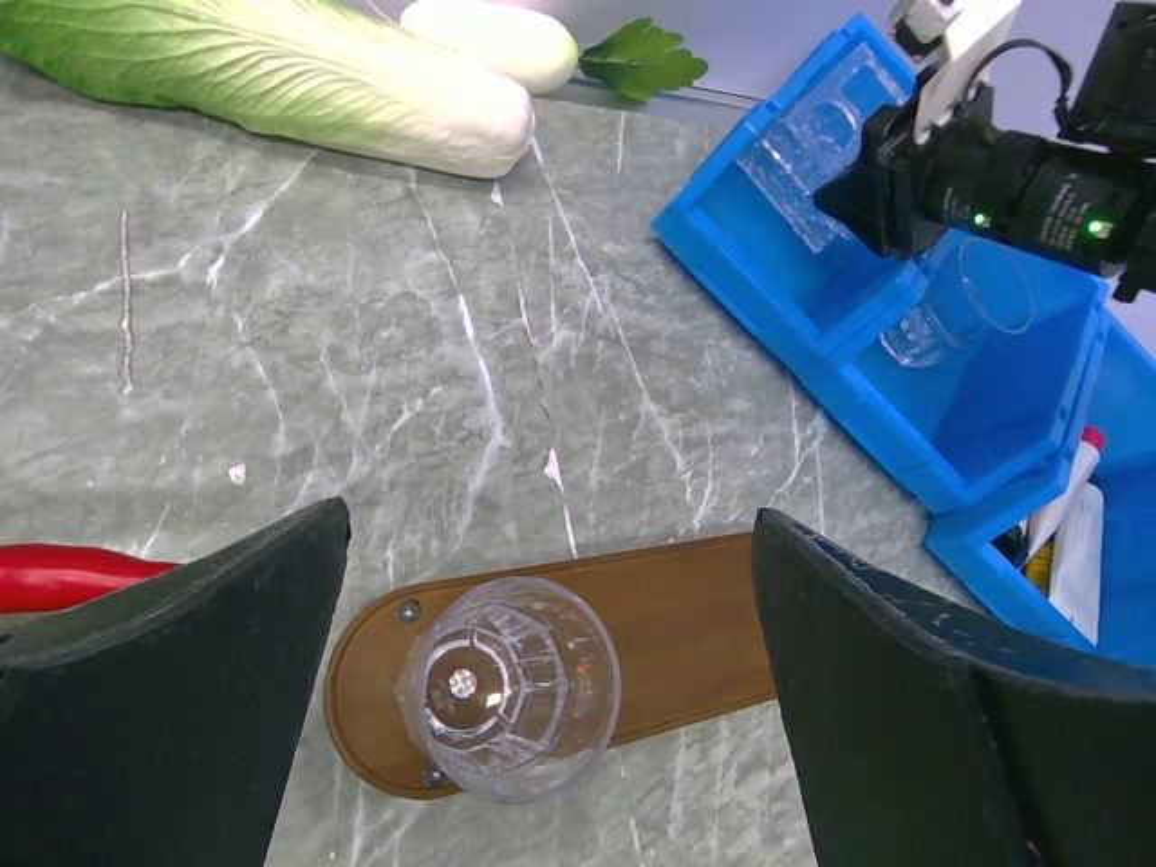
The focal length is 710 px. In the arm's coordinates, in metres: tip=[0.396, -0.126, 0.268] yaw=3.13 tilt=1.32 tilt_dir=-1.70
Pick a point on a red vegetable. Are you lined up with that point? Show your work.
Red vegetable: pixel (42, 577)
Spot straight below the gripper: (369, 643)
Gap right in the picture ≈ -0.116 m
Gap up in the picture ≈ 0.002 m
Picture right, in the arm's axes = (cos(yaw), sin(yaw)) = (cos(3.13), sin(3.13)) = (-1.000, 0.012)
Picture up, in the arm's axes = (-sin(yaw), cos(yaw)) = (-0.012, -1.000)
Move = gap right * picture right + gap up * picture up = -0.116 * (-1.000, 0.012) + 0.002 * (-0.012, -1.000) = (0.116, -0.003) m
Goal = tip + move = (0.396, -0.126) + (0.116, -0.003) = (0.512, -0.129) m
Length of the move = sqrt(0.116^2 + (-0.003)^2) = 0.116 m
Lined up (within 0.02 m)? 0.116 >= 0.02, so no
